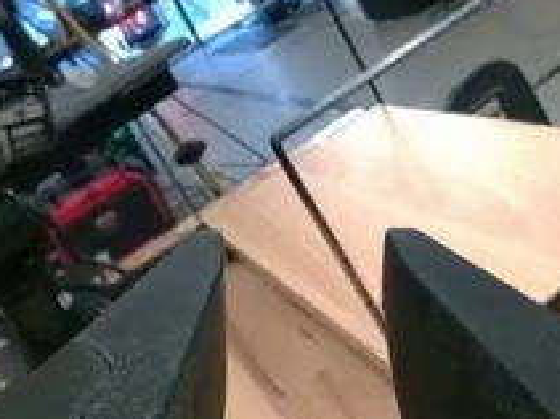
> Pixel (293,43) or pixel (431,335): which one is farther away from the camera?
Pixel (293,43) is farther.
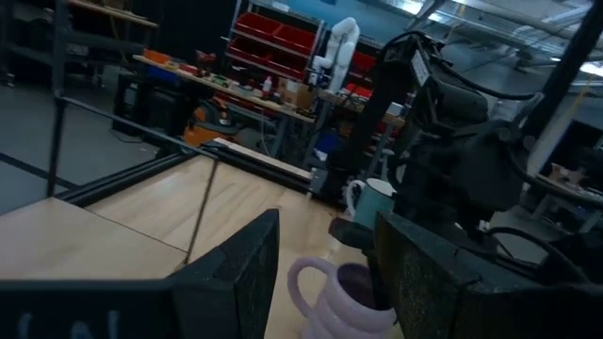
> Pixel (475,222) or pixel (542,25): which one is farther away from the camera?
Pixel (542,25) is farther.
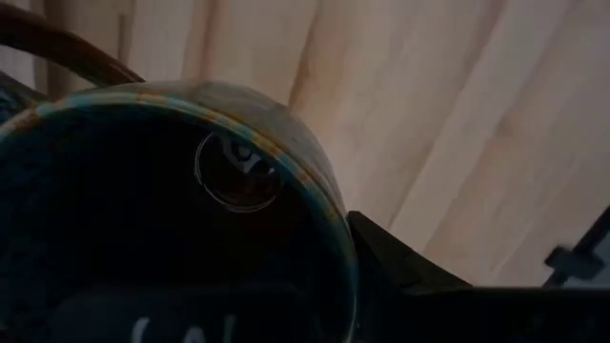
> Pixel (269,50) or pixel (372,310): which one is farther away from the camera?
Pixel (269,50) is farther.
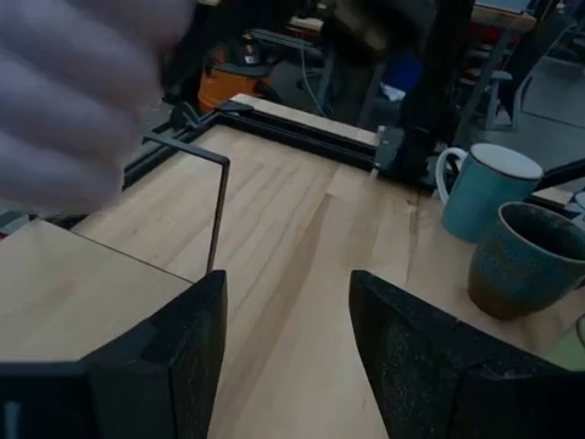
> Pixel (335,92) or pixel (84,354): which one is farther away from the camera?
Pixel (335,92) is farther.
